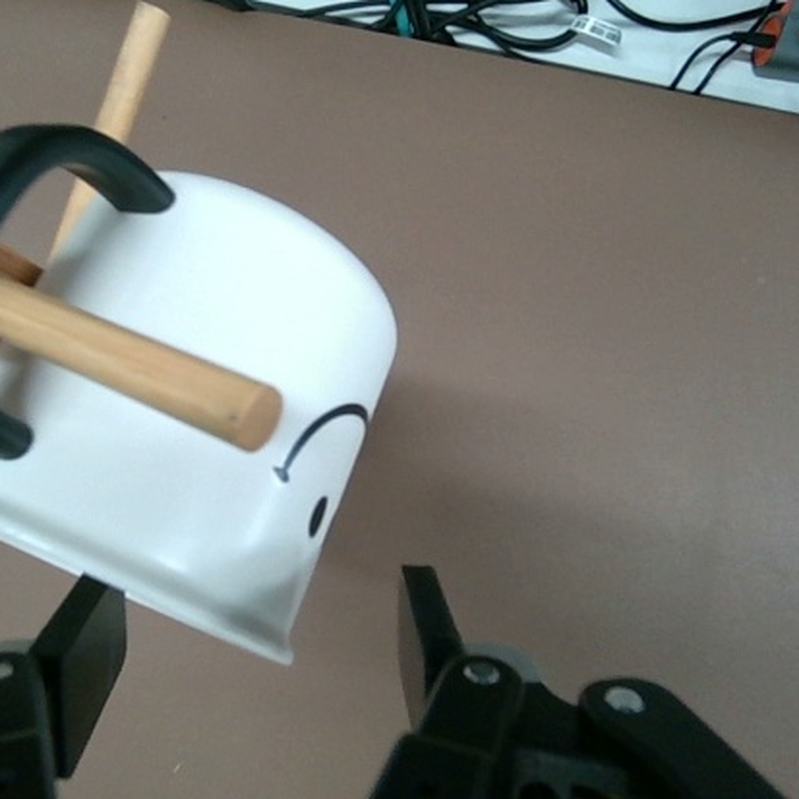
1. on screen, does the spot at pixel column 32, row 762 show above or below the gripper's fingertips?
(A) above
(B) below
B
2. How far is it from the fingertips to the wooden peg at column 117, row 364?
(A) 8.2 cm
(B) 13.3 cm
A
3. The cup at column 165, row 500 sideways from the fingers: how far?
1.5 cm to the left
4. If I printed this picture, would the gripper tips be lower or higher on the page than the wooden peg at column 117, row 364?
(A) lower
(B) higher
A
